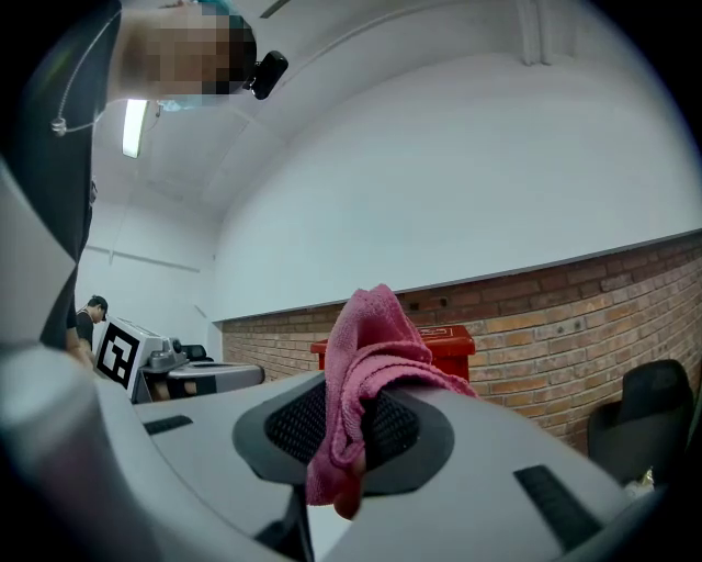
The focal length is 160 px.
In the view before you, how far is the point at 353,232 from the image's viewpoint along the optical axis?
0.713 m

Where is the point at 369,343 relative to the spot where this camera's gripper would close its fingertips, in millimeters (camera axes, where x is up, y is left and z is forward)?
(16, -19, -4)

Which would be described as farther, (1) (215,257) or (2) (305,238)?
(1) (215,257)

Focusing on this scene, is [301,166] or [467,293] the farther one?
[301,166]

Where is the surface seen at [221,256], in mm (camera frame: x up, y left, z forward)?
(359, 1620, 1772)

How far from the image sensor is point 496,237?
0.413 m

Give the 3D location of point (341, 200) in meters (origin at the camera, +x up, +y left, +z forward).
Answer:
(0.424, 0.040, 0.779)

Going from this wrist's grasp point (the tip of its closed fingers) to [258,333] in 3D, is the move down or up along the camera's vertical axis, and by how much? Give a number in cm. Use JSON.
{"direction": "down", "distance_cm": 35.8}

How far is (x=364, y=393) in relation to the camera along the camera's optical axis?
78mm

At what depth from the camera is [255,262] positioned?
3.897 feet

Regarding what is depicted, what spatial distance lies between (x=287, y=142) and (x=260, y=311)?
1.539 m

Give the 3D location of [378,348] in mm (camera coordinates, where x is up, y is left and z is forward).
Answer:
(-39, -18, 96)

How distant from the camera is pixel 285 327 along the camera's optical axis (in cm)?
107.9

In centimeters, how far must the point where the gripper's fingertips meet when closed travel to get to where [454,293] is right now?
63.1

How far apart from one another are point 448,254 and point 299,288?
697mm

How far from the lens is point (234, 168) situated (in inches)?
53.79

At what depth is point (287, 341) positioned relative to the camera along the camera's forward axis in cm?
104.9

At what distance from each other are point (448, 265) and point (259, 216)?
145.0 cm

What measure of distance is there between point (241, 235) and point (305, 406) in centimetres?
180.9

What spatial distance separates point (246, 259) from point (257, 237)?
0.228 meters

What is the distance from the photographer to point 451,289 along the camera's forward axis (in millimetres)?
590

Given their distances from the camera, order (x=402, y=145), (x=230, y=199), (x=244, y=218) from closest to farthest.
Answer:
(x=402, y=145) → (x=244, y=218) → (x=230, y=199)

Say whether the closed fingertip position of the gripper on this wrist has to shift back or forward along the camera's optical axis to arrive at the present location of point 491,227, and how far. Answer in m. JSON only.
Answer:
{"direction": "forward", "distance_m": 0.315}

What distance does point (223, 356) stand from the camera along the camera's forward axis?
175.2 cm

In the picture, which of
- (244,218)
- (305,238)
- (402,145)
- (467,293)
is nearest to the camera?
(467,293)

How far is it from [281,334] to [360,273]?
2.571ft

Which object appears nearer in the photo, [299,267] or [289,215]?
[299,267]
